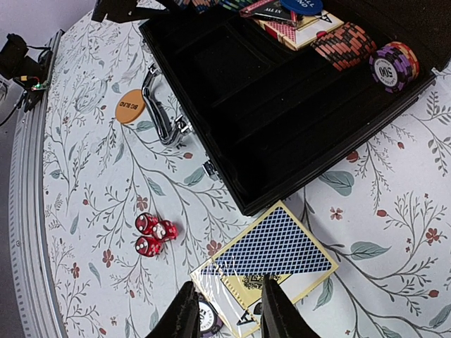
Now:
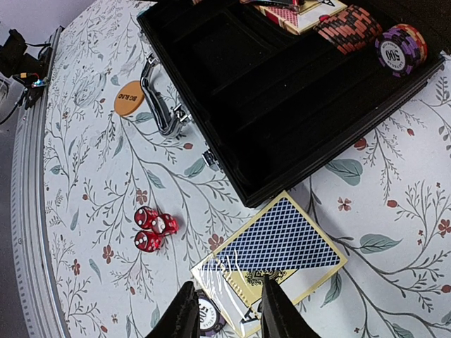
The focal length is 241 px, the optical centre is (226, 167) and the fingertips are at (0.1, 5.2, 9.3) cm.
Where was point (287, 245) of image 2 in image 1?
[281, 251]
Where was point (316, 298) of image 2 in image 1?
[309, 301]
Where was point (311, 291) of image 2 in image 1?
[304, 294]
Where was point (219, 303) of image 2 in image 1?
[217, 305]
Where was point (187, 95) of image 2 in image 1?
[189, 107]
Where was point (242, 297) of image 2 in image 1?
[239, 300]
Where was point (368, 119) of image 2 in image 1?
[360, 133]
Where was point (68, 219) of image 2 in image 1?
[68, 223]
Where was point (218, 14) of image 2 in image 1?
[219, 27]
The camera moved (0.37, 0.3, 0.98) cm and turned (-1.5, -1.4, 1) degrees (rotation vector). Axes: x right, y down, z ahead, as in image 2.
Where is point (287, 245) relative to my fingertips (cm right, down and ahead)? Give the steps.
Match in image 1: (281, 251)
Lens distortion: small
Corrected for the turn = (281, 251) rotated by (1.5, 1.4, -1) degrees = (288, 243)
Disparity in y = 243 - 245 = -2 px, too small to triangulate
Depth ≈ 14.6 cm
Right of the camera ≈ 3.9 cm
Down from the camera ≈ 5.0 cm
From the fingertips = (right, down, depth) - fingertips = (3.9, 5.0, 14.6) - (0.1, 5.2, 9.3) = (3.8, -0.2, 5.3) cm
If I closed now, would that point be between the fingertips? no
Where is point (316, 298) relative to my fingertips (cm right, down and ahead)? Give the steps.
Match in image 1: (309, 301)
Lens distortion: too large to triangulate
Depth ≈ 14.6 cm
Right of the camera ≈ 6.4 cm
Down from the camera ≈ 9.3 cm
From the fingertips = (right, down, depth) - fingertips = (6.4, 9.3, 14.6) - (0.1, 5.2, 9.3) = (6.3, 4.1, 5.3) cm
If I closed now, would that point be between the fingertips? no
